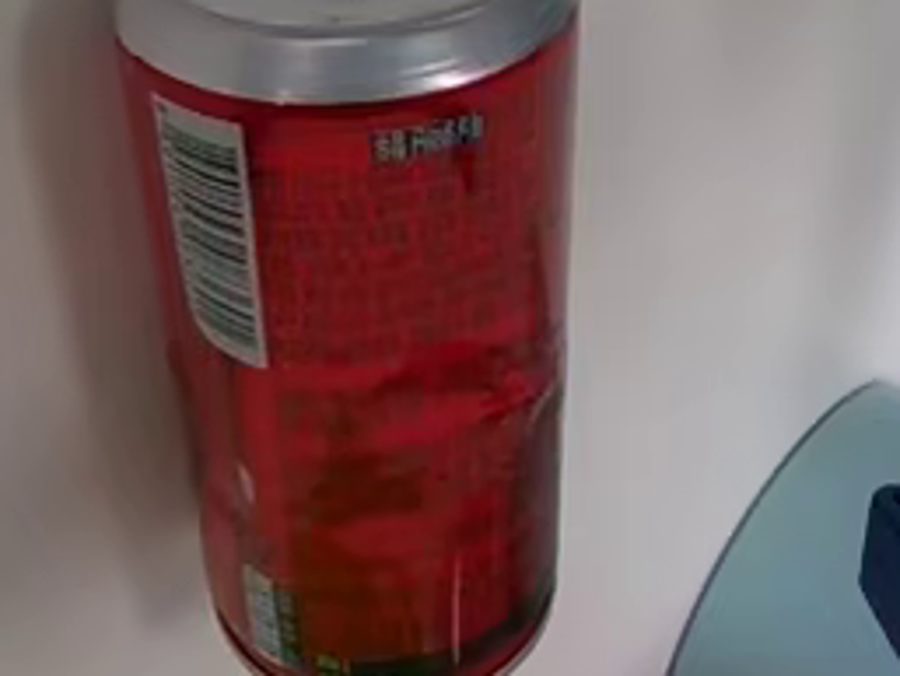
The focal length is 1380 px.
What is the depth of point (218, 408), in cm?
16.5
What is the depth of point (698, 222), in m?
0.302
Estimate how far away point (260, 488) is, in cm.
16.7
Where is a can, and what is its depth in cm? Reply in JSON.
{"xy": [351, 155], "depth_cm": 13.7}
